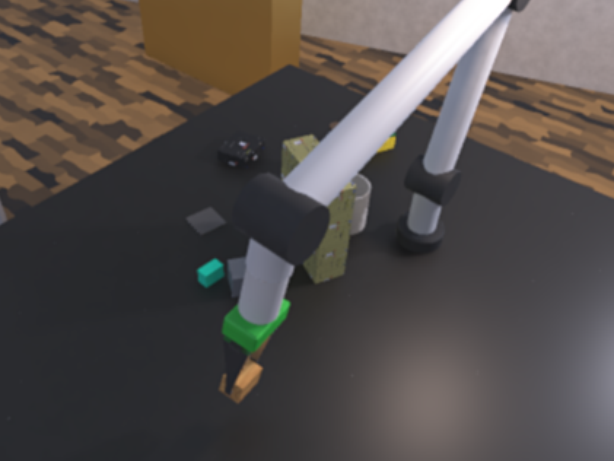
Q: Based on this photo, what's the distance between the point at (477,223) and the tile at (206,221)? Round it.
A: Approximately 55 centimetres.
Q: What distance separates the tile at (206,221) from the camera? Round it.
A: The depth is 115 centimetres.
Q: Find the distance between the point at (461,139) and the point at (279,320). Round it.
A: I'd say 48 centimetres.
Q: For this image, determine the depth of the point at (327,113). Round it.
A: I'd say 147 centimetres.
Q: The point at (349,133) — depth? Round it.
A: The point at (349,133) sits about 65 centimetres away.
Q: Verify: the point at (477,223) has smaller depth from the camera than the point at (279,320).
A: No.
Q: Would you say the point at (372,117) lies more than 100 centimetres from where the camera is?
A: No.
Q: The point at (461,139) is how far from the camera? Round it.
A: 99 centimetres from the camera.
